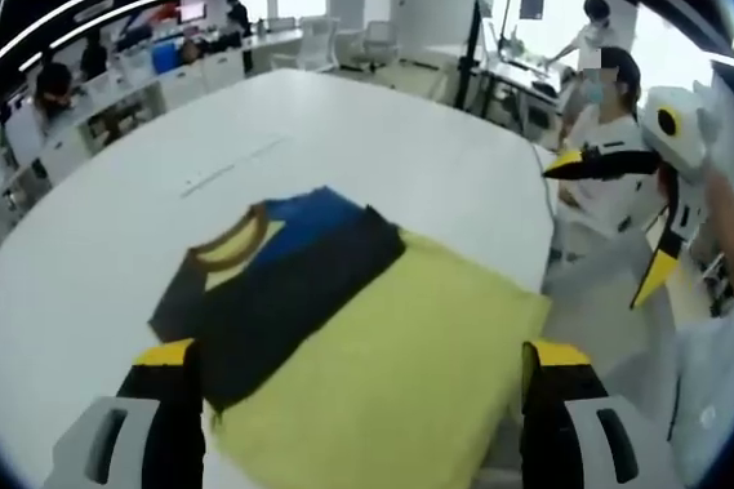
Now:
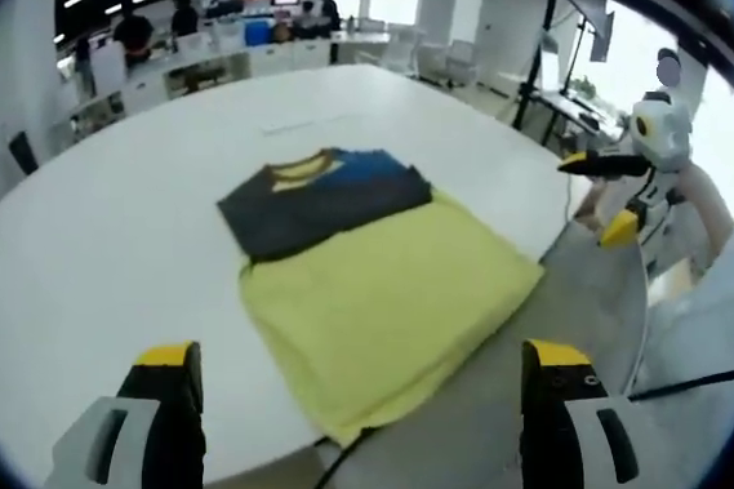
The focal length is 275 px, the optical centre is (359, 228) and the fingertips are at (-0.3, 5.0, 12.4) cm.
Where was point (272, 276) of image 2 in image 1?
[248, 423]
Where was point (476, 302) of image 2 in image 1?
[490, 371]
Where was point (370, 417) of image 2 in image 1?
out of view
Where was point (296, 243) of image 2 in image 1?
[259, 368]
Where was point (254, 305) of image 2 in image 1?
[244, 461]
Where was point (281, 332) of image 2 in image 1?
[288, 485]
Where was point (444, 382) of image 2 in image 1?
[476, 473]
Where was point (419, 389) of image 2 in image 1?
[454, 488]
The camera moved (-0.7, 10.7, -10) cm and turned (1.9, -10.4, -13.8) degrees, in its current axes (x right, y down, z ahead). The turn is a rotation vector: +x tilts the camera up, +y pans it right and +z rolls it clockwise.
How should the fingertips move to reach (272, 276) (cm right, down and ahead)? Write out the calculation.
In image 1: (248, 423)
Lens distortion: too large to triangulate
Estimated depth ~ 30.7 cm
Right of the camera ~ -10.2 cm
Down from the camera ~ 5.7 cm
From the fingertips = (right, down, depth) - fingertips = (-10.2, 5.7, 30.7) - (-0.3, 5.0, 12.4) = (-9.9, 0.7, 18.3) cm
Between the fingers? no
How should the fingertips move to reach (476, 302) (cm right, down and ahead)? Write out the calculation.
In image 1: (490, 371)
Lens distortion: too large to triangulate
Estimated depth ~ 30.7 cm
Right of the camera ~ 14.4 cm
Down from the camera ~ 9.1 cm
From the fingertips = (right, down, depth) - fingertips = (14.4, 9.1, 30.7) - (-0.3, 5.0, 12.4) = (14.7, 4.1, 18.3) cm
Between the fingers? no
